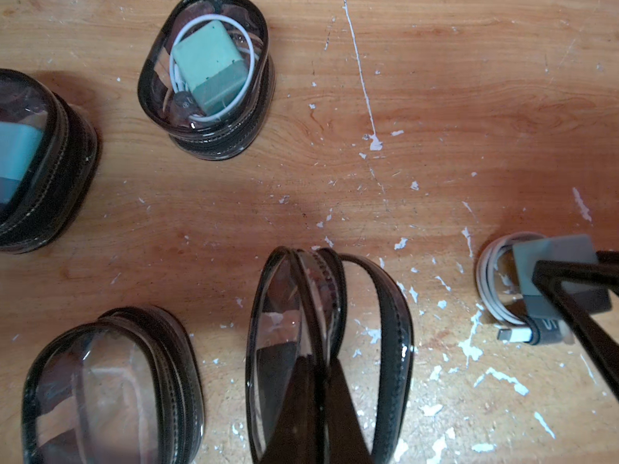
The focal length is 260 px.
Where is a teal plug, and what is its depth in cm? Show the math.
Position in the image: (207, 55)
Edges: (192, 34), (231, 100)
Size in the image = sqrt((231 - 192)^2 + (100 - 34)^2) = 77 px
Real size: about 5.0 cm
Depth = focal length * real size / size in the image = 260 * 5.0 / 77 = 16.9 cm
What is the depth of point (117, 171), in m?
0.190
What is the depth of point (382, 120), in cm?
21.1
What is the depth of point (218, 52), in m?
0.174
